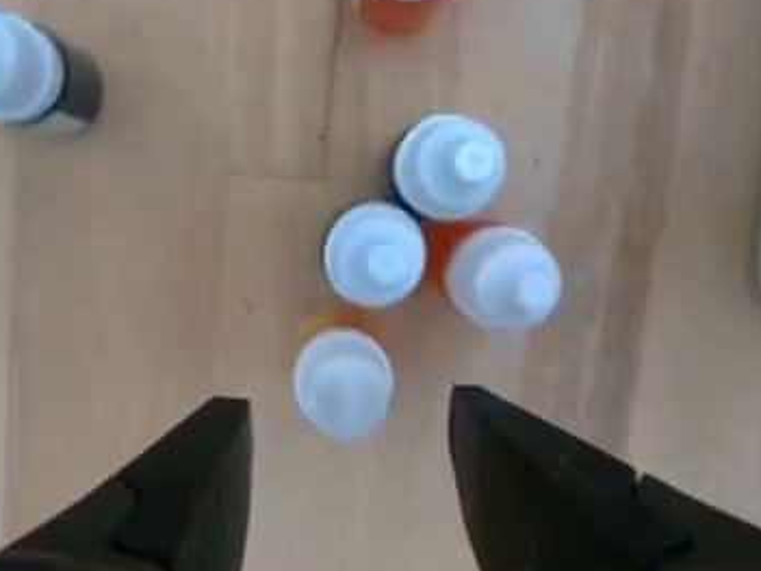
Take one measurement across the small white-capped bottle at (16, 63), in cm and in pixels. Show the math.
Actual size ≈ 1.7 cm
Edges: (4, 123), (25, 21)
Size in the image = √((25 − 4)² + (123 − 21)²) = 104 px
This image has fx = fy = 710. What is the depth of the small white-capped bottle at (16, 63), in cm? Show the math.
Distance from the camera = focal length × actual size / size in the image = 710 × 1.7 / 104 = 11.6 cm
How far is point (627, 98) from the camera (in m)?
0.15
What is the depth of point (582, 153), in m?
0.15
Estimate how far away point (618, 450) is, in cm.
15.6
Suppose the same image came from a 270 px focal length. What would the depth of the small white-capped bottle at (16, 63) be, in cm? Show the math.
Distance from the camera = focal length × actual size / size in the image = 270 × 1.7 / 104 = 4.4 cm
